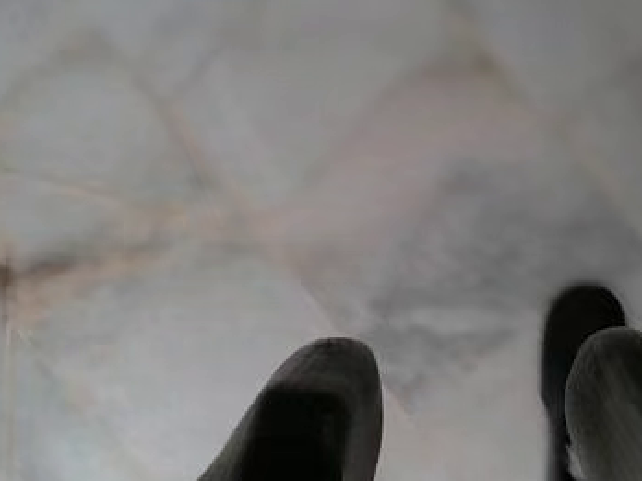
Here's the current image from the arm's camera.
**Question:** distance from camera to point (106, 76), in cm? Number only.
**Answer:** 73.4

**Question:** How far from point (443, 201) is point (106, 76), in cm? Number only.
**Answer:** 33.5

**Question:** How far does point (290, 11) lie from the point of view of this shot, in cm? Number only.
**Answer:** 68.3

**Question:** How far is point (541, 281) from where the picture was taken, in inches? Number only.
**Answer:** 24.2

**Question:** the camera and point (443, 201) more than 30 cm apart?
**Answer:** yes

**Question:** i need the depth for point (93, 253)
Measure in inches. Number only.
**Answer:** 28.6

